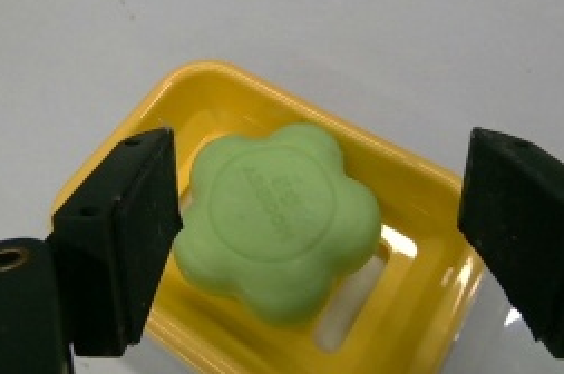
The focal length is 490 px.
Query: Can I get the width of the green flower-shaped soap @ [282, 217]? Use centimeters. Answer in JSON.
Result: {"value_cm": 6.0}
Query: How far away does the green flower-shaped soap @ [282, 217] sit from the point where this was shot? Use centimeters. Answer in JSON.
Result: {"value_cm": 14.4}
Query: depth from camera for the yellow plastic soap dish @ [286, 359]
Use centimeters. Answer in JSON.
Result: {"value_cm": 15.7}
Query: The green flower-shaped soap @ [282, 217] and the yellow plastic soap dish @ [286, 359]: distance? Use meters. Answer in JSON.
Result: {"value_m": 0.051}
